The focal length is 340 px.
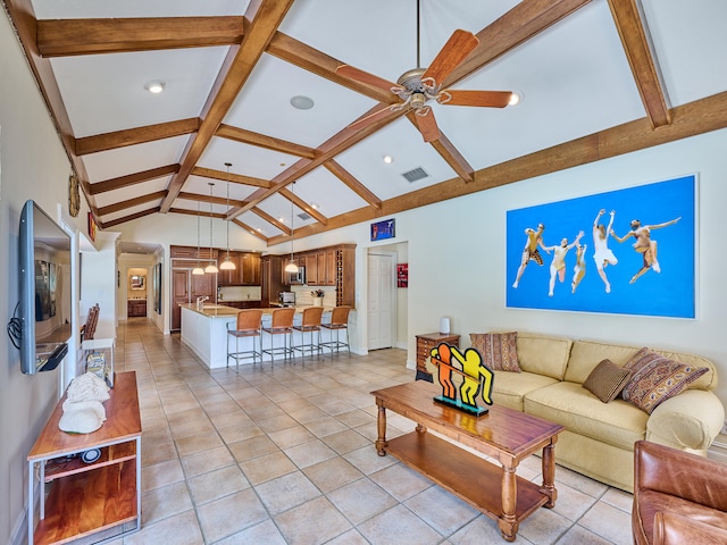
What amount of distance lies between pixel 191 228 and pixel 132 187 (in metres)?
3.59

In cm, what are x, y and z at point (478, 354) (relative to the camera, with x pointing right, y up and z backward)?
(79, -57, -236)

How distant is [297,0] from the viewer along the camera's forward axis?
103 inches

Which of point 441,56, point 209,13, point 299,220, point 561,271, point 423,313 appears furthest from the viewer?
point 299,220

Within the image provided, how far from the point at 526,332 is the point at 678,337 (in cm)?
140

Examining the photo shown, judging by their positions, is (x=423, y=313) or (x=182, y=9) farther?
(x=423, y=313)

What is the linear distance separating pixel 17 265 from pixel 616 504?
3934 mm

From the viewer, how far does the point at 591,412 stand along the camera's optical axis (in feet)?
8.70

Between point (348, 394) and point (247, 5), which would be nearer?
point (247, 5)

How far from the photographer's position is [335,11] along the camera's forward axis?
8.87ft

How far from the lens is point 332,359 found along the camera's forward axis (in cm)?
661

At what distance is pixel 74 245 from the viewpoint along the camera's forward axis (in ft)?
13.2

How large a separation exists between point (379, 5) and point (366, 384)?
14.3 ft

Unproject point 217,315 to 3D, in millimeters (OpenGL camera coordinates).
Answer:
(-2559, -747, -6027)

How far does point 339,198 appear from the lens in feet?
23.0

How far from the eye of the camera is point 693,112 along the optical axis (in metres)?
2.96

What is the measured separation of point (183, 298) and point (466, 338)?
28.3ft

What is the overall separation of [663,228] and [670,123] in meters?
0.94

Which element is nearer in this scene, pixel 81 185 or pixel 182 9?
pixel 182 9

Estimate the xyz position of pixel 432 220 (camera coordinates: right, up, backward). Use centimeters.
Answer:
(110, 83, -549)

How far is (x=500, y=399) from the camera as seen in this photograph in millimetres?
3271

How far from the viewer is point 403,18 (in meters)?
2.79

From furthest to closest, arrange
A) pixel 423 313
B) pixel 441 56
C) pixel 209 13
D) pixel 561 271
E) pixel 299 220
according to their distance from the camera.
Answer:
pixel 299 220 > pixel 423 313 > pixel 561 271 > pixel 209 13 > pixel 441 56
